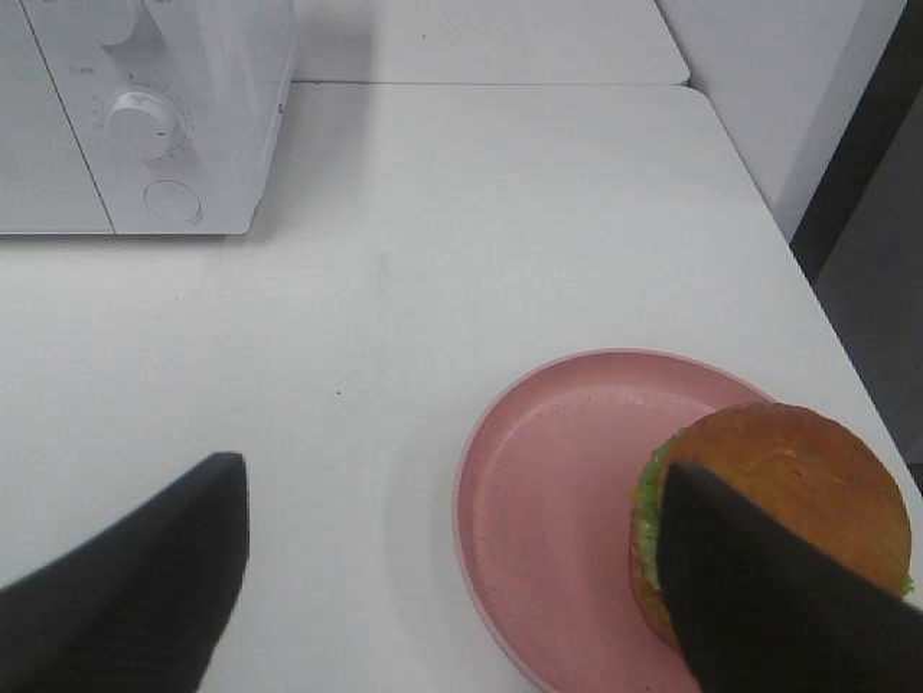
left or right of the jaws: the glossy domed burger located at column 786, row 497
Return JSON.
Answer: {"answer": "right"}
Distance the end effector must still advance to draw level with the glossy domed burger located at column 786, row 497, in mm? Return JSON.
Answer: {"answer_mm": 136}
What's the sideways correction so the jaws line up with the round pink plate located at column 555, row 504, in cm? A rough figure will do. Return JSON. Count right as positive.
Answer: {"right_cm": 5}
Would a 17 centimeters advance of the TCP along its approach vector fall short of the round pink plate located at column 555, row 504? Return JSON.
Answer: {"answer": true}
